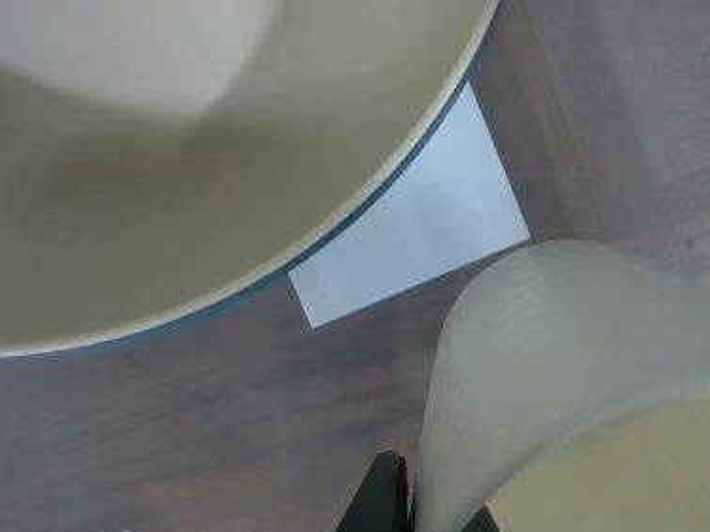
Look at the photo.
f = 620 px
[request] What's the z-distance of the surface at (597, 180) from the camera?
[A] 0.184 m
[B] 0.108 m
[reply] [A] 0.184 m
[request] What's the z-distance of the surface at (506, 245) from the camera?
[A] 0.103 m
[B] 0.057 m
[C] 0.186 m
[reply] [C] 0.186 m
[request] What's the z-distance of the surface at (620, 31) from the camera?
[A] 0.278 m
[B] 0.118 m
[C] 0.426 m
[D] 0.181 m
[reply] [D] 0.181 m
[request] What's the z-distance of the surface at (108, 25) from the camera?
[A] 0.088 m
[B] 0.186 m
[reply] [B] 0.186 m
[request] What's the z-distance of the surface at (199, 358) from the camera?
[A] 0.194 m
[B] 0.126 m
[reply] [A] 0.194 m
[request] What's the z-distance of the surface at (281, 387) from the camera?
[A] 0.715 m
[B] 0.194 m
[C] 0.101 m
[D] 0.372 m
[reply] [B] 0.194 m
